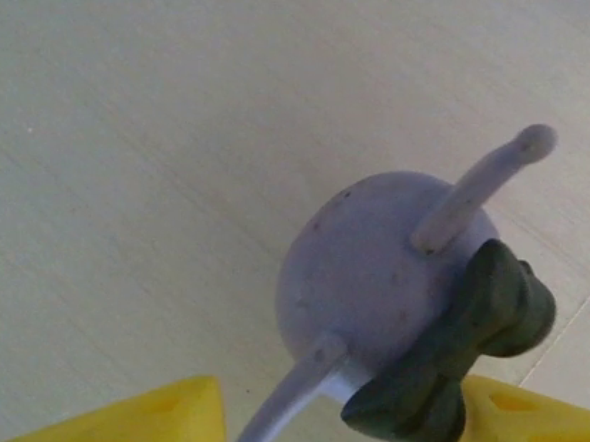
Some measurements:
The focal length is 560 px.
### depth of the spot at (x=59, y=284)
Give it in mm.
133 mm.

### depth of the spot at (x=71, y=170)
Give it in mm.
135 mm.

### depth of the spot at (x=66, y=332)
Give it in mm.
131 mm.

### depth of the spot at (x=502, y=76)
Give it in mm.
123 mm.

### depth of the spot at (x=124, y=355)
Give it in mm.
129 mm.

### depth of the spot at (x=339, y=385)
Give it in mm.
77 mm.

